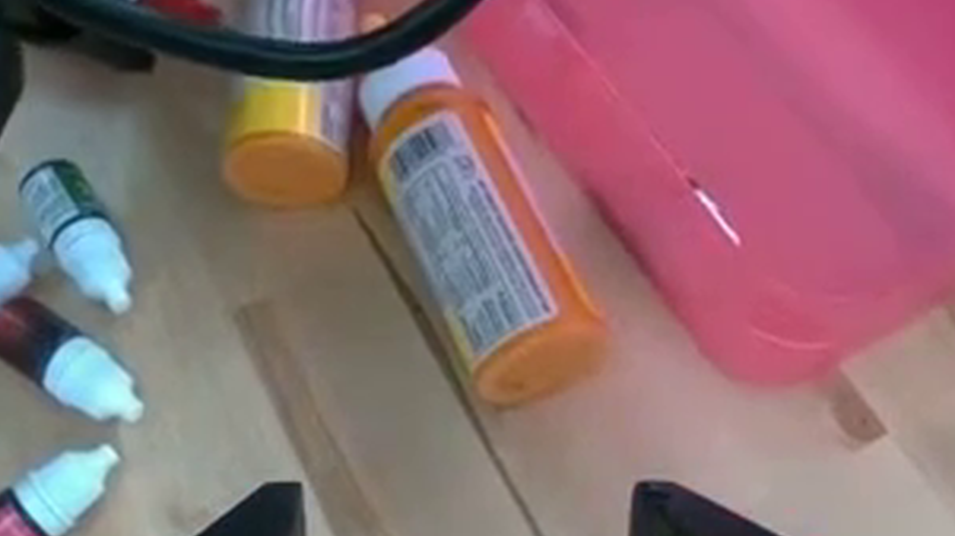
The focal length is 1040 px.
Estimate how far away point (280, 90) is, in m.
0.272
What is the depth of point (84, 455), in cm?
26.4
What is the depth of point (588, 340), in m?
0.240
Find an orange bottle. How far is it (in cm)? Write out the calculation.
Location: (528, 325)
Edges: (416, 255), (532, 197)
Size in the image = sqrt((532 - 416)**2 + (255 - 197)**2) = 130 px
Real size ~ 3.2 cm
Distance from the camera = focal length * real size / size in the image = 1040 * 3.2 / 130 = 25.6 cm
